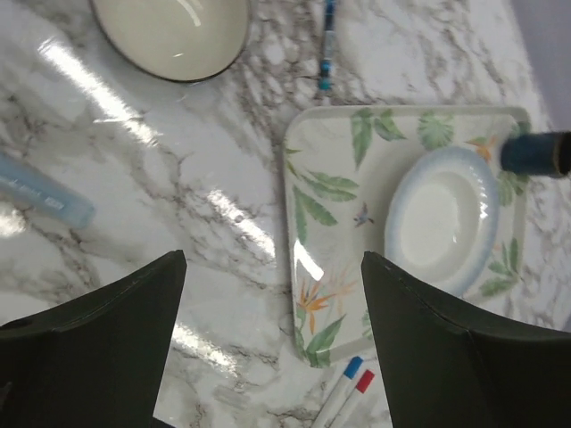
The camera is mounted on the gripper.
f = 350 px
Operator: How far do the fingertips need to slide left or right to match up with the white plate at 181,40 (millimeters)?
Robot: Around 81 millimeters left.
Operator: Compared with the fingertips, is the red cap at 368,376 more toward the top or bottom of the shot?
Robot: The red cap at 368,376 is closer to the bottom edge than the fingertips.
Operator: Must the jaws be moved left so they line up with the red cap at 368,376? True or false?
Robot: false
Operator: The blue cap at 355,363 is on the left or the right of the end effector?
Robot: Easy: right.
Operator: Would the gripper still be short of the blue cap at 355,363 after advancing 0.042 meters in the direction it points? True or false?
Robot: true
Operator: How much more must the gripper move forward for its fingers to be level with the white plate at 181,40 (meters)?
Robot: Roughly 0.22 meters ahead of the tips.
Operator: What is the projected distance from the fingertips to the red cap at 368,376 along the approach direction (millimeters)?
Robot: 58 millimeters in the pointing direction.
